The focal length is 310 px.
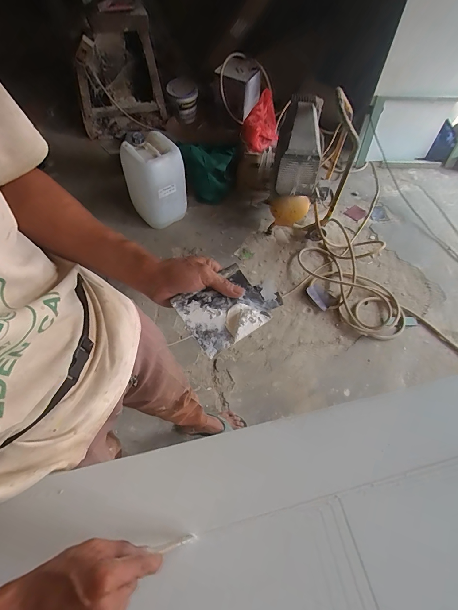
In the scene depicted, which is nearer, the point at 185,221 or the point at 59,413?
the point at 59,413

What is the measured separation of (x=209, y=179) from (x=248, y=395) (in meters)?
1.16

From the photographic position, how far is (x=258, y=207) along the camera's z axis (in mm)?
1836

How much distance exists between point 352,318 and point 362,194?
83.4cm

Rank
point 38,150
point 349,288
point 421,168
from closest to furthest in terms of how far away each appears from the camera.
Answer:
point 38,150 < point 349,288 < point 421,168

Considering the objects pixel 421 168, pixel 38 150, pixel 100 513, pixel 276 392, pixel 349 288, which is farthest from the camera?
pixel 421 168

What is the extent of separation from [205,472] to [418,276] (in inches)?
62.06

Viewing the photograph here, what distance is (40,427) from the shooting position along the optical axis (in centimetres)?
37.3

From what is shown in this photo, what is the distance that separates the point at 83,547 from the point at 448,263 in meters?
1.88

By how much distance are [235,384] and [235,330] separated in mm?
923

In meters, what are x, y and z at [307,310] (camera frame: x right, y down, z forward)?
(0.383, 0.027, 1.534)

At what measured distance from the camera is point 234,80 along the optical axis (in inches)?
72.55

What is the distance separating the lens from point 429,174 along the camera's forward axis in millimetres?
1920

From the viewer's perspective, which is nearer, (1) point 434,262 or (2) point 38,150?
(2) point 38,150

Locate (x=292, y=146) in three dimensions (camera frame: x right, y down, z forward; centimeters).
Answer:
(27.6, -68.9, 136.3)

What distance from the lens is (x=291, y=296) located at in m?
1.56

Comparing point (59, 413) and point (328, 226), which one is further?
point (328, 226)

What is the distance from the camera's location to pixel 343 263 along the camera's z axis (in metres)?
1.60

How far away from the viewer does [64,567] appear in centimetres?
30.5

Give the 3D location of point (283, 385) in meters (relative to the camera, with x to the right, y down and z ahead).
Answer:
(0.224, 0.332, 1.295)

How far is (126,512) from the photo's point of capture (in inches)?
16.10

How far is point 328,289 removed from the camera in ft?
5.09

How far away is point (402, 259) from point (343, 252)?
12.48 inches
